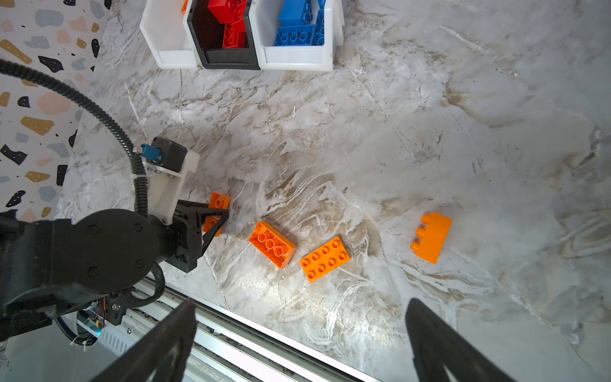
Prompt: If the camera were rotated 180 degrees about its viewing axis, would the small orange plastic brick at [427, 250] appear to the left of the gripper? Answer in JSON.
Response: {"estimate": "yes"}

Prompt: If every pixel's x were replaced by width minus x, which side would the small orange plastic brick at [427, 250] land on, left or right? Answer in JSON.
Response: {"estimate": "left"}

